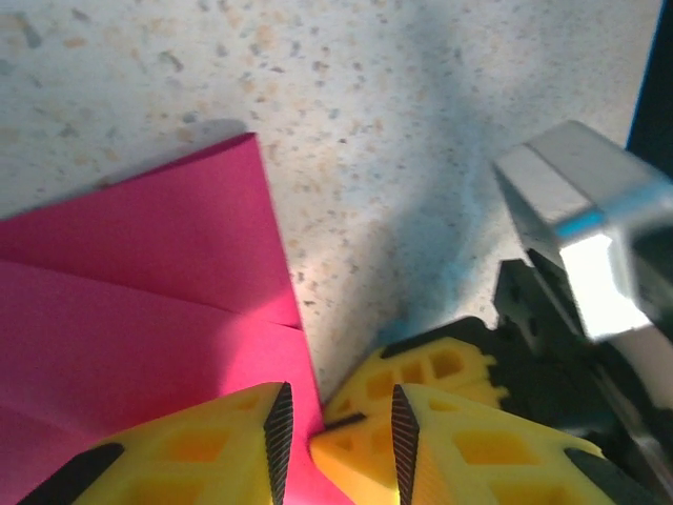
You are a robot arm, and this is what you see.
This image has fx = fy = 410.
Pixel (215, 198) is at a depth of 9 cm.
The distance of pixel (215, 198) from pixel (424, 306) is about 12 cm.
From the viewpoint of this photo, pixel (468, 310) is 22 cm away.
The distance from the camera to pixel (294, 382) is 12 cm.
